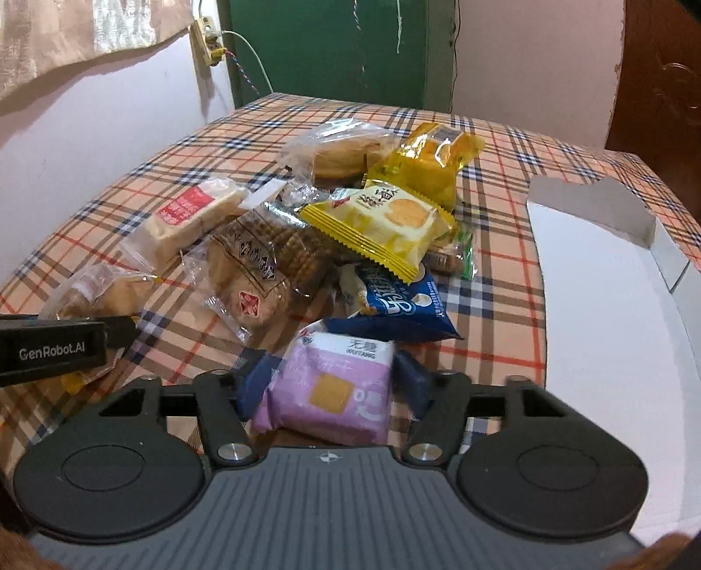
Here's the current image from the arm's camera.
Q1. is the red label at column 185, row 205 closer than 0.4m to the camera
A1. Yep.

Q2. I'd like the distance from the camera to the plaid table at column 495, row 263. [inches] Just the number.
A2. 8.5

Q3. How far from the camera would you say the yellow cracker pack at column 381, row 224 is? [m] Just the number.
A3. 0.170

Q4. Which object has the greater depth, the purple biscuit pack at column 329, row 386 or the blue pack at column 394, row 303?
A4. blue pack

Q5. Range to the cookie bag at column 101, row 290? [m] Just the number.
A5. 0.145

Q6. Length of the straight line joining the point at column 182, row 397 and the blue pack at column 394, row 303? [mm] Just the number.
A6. 107

